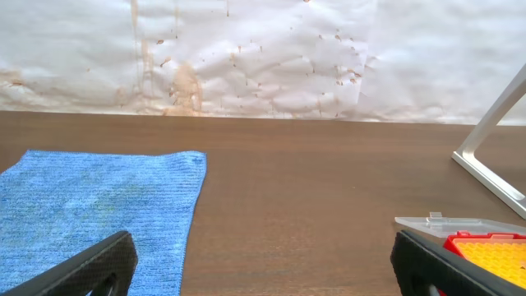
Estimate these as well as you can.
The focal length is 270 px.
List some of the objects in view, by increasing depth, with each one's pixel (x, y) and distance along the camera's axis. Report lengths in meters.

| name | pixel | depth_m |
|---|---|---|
| red and yellow box | [503, 255] | 0.241 |
| blue cloth | [54, 206] | 0.343 |
| silver metal stand | [464, 155] | 0.483 |

